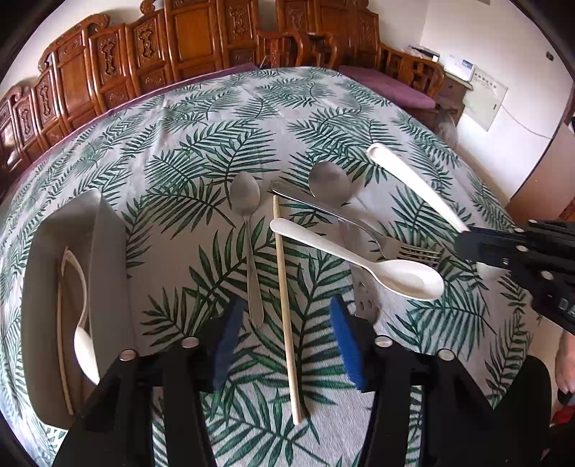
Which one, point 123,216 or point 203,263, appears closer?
point 203,263

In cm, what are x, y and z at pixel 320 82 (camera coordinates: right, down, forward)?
(8.2, -40.1, 43.4)

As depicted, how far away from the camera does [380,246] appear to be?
18.5 cm

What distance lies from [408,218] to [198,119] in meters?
0.348

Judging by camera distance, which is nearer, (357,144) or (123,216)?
(123,216)

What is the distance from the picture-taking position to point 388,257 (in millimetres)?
180

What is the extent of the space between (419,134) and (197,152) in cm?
38.2

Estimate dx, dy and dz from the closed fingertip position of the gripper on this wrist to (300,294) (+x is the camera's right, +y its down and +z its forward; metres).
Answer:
(0.010, 0.003, 0.033)

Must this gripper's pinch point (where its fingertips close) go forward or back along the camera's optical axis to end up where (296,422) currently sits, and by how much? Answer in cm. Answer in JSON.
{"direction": "back", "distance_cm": 1.9}

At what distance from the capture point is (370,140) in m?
0.285

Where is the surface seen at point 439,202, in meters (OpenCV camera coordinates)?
(0.098, -0.027, 0.116)

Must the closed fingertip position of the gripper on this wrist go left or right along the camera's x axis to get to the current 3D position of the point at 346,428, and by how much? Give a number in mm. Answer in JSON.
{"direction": "right", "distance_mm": 41}

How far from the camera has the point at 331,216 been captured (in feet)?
0.669

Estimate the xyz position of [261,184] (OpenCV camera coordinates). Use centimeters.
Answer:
(-2.6, -6.2, 22.3)

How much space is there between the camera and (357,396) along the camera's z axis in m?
0.123

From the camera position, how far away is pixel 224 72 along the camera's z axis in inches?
31.76

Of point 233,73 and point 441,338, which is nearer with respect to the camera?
point 441,338

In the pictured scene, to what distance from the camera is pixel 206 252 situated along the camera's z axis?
17.9cm

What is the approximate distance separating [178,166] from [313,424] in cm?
29.6

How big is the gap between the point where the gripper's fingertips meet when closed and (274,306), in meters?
0.031

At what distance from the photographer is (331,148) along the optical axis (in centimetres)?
26.5

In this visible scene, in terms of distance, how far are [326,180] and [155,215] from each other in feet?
0.582

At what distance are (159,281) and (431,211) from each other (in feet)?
0.950

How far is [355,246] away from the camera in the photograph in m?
0.187

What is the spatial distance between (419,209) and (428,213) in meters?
0.012

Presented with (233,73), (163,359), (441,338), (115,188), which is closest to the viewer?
(163,359)

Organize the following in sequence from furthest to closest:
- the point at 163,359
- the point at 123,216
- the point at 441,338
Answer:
the point at 123,216, the point at 441,338, the point at 163,359
